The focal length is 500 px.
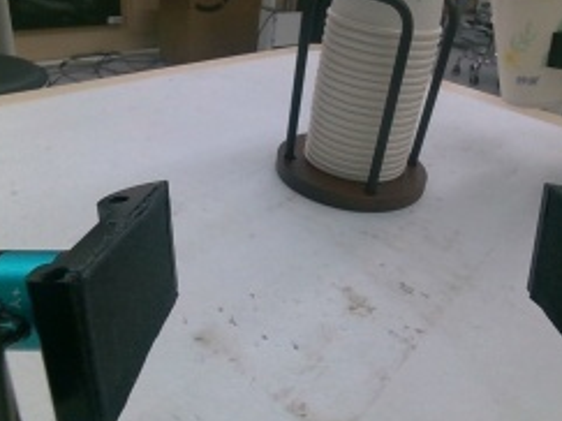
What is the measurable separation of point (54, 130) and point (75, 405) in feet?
1.134

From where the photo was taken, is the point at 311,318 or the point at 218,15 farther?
the point at 218,15

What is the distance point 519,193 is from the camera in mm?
372

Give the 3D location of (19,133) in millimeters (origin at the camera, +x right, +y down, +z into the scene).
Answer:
(-187, -56, 369)

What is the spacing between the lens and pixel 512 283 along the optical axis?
271mm

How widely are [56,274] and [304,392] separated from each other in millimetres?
146

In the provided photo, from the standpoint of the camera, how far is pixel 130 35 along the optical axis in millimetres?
2885

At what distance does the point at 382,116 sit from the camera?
294mm

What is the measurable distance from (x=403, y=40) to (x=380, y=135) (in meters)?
0.056

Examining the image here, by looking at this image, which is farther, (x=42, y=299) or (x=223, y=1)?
(x=223, y=1)

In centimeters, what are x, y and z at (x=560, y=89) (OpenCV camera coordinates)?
(19.4, -8.4, 33.7)

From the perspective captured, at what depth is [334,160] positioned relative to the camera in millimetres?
330

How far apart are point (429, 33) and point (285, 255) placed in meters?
0.154

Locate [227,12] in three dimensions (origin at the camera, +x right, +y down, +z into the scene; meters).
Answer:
(-0.280, -1.051, 2.677)

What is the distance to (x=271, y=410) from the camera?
0.614ft

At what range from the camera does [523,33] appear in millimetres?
326

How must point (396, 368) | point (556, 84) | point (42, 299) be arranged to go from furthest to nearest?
point (556, 84) > point (396, 368) > point (42, 299)

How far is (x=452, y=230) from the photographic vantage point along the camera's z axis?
1.027 feet

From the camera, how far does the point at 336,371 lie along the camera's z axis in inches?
8.12

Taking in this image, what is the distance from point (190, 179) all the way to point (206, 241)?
0.072 meters

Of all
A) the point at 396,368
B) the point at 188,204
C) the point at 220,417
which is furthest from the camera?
the point at 188,204

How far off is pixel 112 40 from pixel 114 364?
120.76 inches

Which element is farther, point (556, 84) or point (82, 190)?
point (556, 84)
